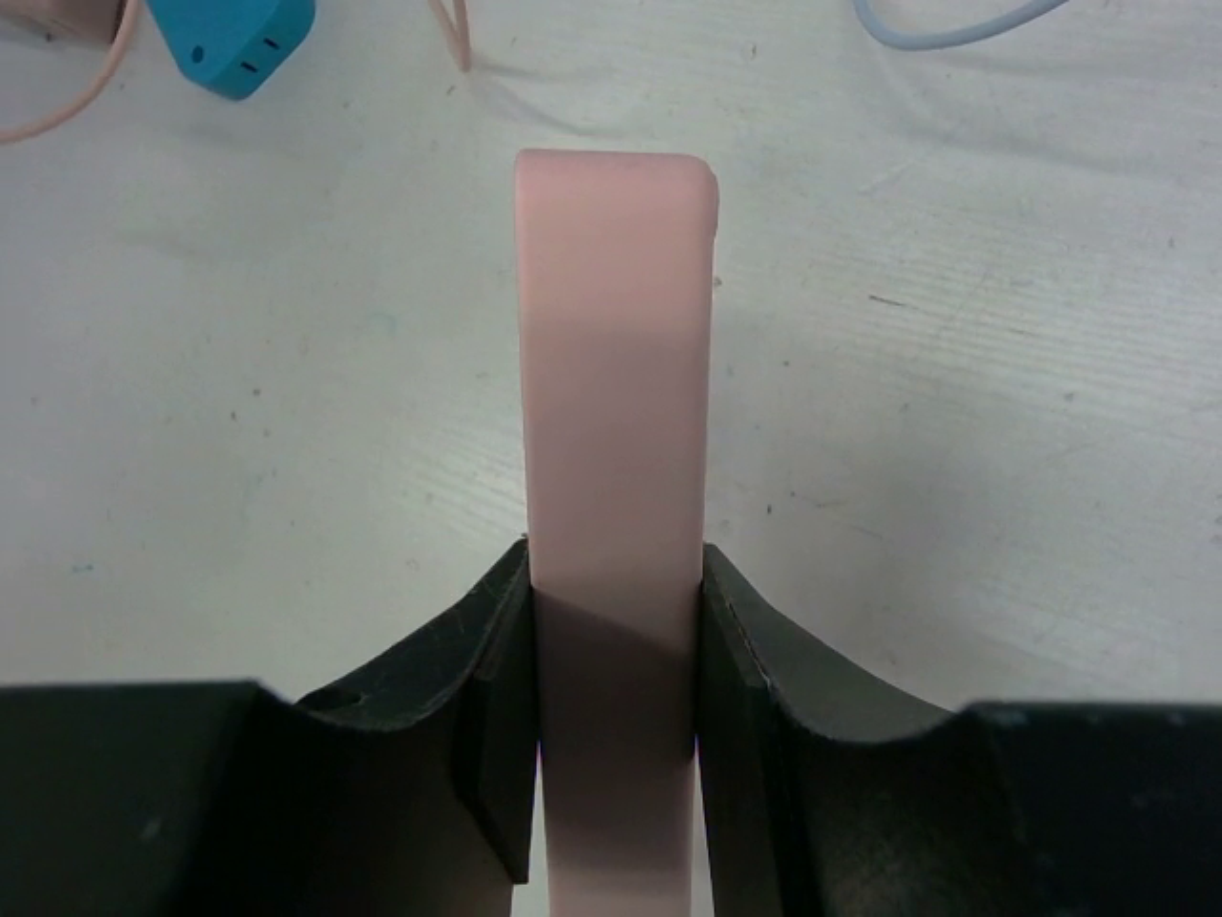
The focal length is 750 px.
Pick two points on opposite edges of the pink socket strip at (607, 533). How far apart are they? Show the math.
Physical size ~ 2.5 cm
Opposite edges: (529, 533), (701, 533)
Size in pixels = 701 - 529 = 172 px
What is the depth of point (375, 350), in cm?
26.7
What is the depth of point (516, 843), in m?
0.111
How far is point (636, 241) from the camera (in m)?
0.095
